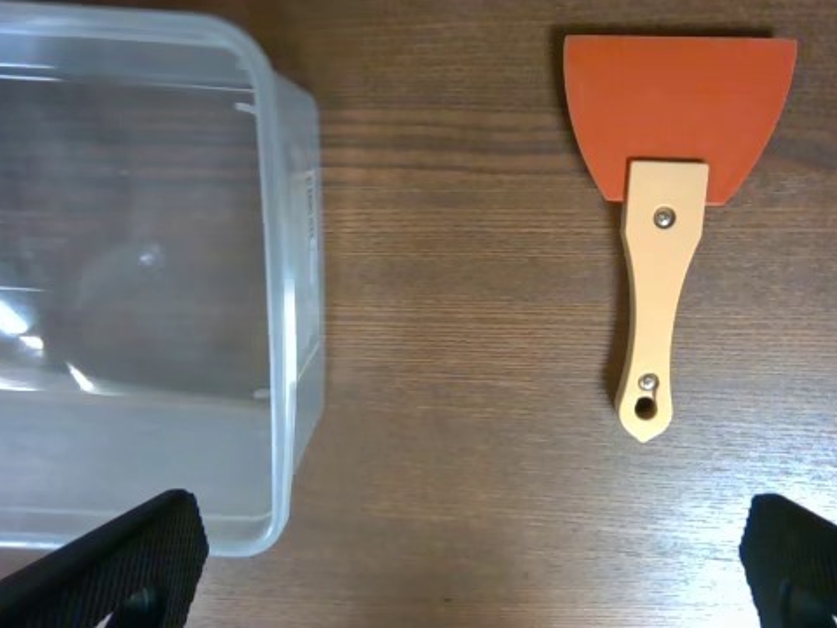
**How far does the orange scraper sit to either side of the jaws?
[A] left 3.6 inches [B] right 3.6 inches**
B

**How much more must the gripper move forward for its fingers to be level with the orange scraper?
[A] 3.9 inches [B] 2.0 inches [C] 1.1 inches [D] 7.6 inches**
D

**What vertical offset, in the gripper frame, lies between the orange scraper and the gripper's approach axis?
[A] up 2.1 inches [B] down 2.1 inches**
A

